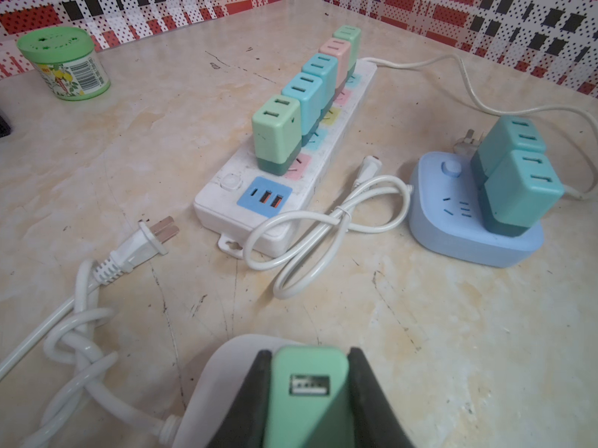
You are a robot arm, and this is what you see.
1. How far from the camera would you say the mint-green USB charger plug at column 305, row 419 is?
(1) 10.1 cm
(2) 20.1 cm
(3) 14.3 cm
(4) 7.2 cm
(4) 7.2 cm
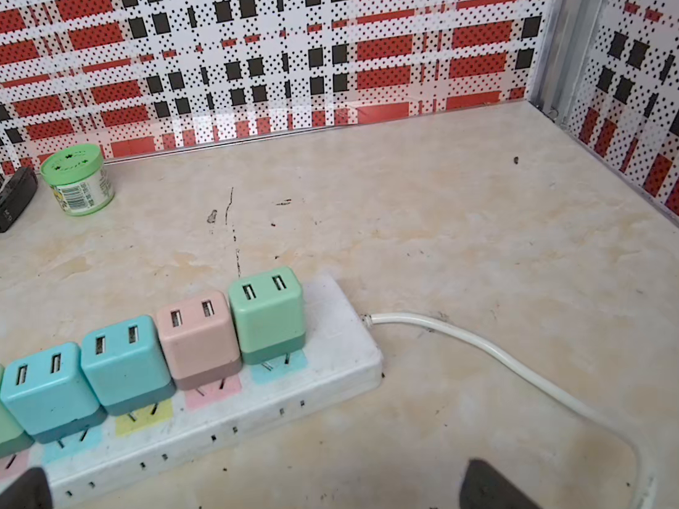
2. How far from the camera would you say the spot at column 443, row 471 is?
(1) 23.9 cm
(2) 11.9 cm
(1) 23.9 cm
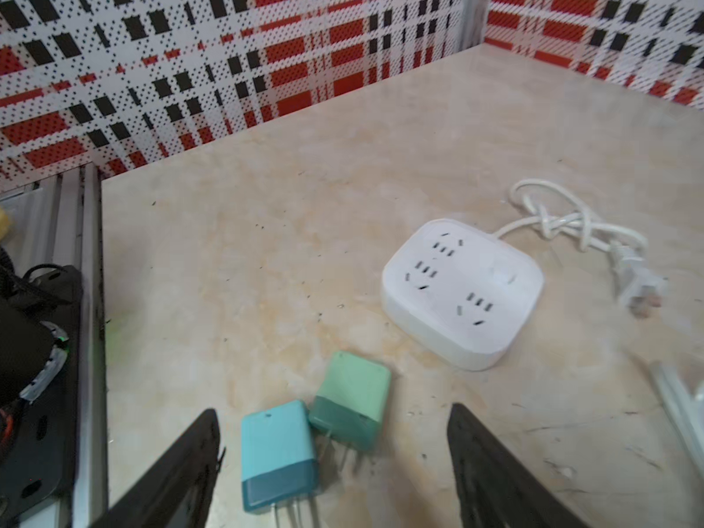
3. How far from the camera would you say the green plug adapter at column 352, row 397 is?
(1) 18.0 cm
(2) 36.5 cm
(1) 18.0 cm
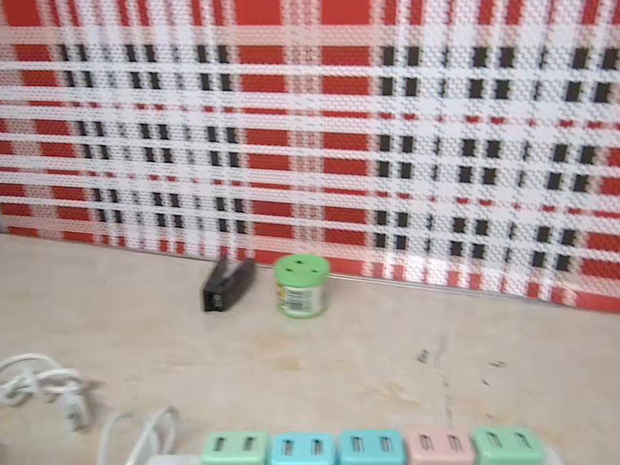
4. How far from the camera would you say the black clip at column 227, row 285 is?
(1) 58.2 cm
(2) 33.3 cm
(1) 58.2 cm
